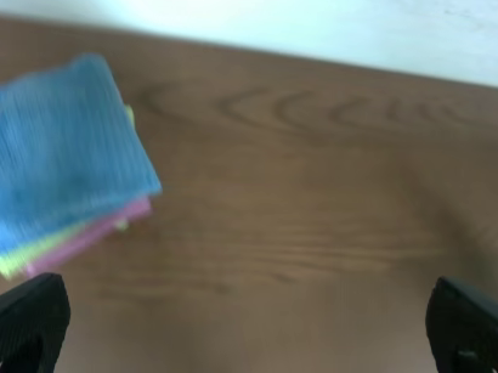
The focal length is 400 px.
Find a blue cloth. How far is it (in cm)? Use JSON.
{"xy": [37, 164], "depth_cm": 31.4}
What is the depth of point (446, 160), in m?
0.73
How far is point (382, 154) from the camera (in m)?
0.67
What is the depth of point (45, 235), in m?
0.32
